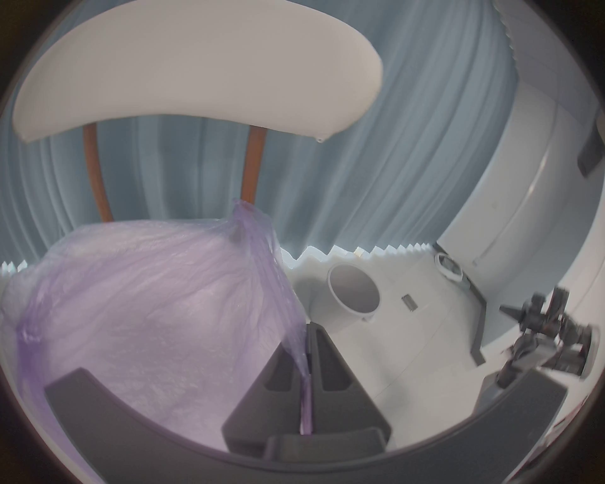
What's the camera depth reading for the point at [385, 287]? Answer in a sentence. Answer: Looking through the camera, the point at [385, 287] is about 37.0 inches away.
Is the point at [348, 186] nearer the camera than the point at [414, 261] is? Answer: yes
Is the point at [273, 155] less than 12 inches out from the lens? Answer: no
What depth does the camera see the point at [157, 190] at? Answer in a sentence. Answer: Measured from the camera, the point at [157, 190] is 12.5 inches away.
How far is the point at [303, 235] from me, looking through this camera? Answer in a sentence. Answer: The distance between the lens and the point at [303, 235] is 28.5 inches.
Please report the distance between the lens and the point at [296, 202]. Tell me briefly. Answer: The depth at the point at [296, 202] is 25.1 inches.
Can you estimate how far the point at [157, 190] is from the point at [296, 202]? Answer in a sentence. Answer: The straight-line distance between the point at [296, 202] and the point at [157, 190] is 18.6 inches.
